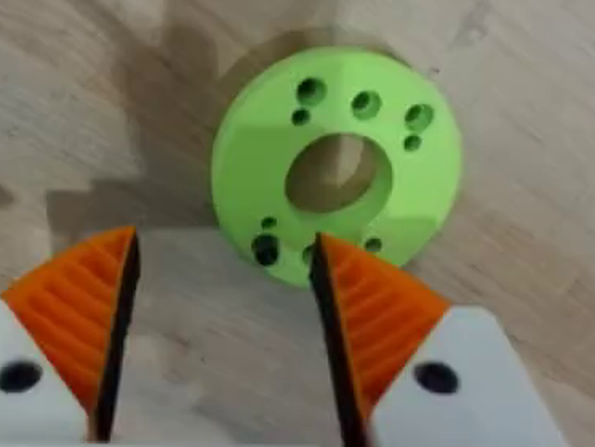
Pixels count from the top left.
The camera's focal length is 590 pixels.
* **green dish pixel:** x=339, y=170
